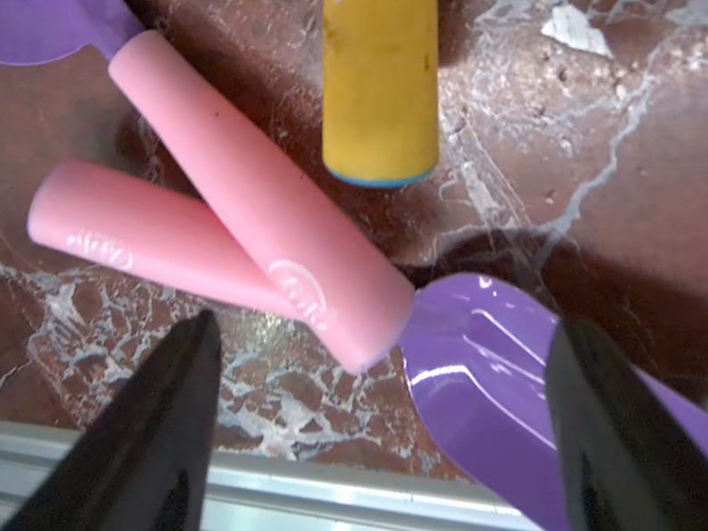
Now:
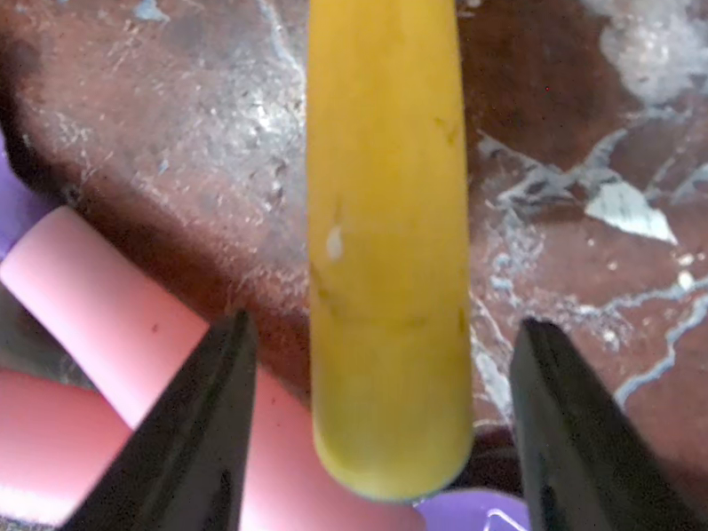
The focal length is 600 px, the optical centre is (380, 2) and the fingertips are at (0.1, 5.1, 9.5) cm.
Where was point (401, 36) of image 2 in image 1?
out of view
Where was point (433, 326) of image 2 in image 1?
[405, 54]
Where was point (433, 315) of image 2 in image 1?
[404, 46]
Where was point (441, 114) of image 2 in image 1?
out of view
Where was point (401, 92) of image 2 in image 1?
out of view
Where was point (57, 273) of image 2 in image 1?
[149, 71]
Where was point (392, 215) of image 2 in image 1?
out of view
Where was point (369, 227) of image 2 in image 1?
out of view
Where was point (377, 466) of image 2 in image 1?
[363, 157]
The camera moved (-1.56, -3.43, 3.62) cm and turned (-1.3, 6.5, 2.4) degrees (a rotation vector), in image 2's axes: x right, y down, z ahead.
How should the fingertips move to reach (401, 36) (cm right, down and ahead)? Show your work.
Match in image 1: out of view, so can't triangulate
Depth ≈ 8.0 cm
Right of the camera = (x - centre x) × depth / focal length = (401 - 380) × 8.0 / 600 = 0.3 cm
Down from the camera = (y - centre y) × depth / focal length = (36 - 2) × 8.0 / 600 = 0.5 cm
Offset = (right, down, depth) - fingertips = (0.3, 0.5, 8.0) - (0.1, 5.1, 9.5) = (0.2, -4.6, -1.5) cm
Would the fingertips close on that exact spot? no
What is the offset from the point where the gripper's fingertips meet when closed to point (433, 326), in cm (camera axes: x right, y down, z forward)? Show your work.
Match in image 1: (405, 54)
Lens distortion: small
With the camera's turn undone = (405, 54) rotated by (1.3, -6.5, -2.4) degrees = (339, 41)
Parallax in y = 41 - 326 = -285 px
Pixels from centre = 41 - 2 = 39 px
Depth = (focal length × move down - pixels from centre × move ahead) / parallax = (600 × (-3.43) - 39 × 3.62) / (-285) = (-2058 - 141.18) / (-285) = -2199.18 / (-285) = 7.7 cm
Right of the camera ≈ 0.7 cm
Down from the camera ≈ 3.9 cm
Offset = (right, down, depth) - fingertips = (0.7, 3.9, 7.7) - (0.1, 5.1, 9.5) = (0.6, -1.2, -1.8) cm
Would the fingertips close on that exact spot? no
